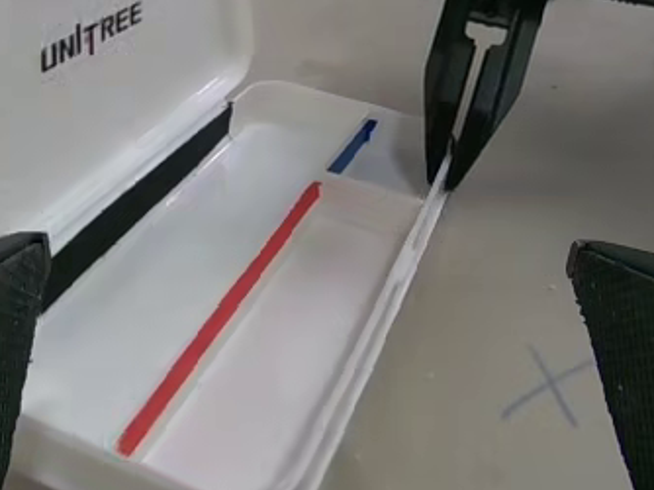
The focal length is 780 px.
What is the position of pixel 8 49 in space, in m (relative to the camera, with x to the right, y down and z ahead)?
(-0.080, -0.049, 0.187)

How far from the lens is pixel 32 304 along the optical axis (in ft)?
0.313

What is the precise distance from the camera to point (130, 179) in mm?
247

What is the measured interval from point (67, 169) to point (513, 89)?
15.7 cm

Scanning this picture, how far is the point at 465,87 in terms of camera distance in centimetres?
31.5

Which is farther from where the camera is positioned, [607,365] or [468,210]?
[468,210]

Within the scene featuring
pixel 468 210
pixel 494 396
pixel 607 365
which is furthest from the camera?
pixel 468 210

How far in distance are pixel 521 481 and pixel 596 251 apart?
4.22 inches

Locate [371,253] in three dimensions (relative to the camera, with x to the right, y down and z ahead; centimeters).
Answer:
(1.4, 0.3, 26.4)

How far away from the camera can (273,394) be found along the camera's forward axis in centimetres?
22.2

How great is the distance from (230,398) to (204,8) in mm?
137

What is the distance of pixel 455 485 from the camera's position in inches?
7.69

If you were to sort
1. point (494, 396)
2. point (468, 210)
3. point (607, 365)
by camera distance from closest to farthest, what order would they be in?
point (607, 365)
point (494, 396)
point (468, 210)

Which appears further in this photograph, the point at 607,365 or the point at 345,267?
the point at 345,267

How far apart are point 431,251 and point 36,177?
126mm

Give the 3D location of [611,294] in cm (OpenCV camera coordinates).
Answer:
(3.4, 0.6, 9.7)

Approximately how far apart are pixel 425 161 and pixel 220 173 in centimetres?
7.9

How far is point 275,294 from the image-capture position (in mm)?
250

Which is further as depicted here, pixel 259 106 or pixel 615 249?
pixel 259 106

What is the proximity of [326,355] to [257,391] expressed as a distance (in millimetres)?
23

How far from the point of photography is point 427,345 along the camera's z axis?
0.227m

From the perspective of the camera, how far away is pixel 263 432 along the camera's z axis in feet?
0.699

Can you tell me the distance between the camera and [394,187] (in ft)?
0.940
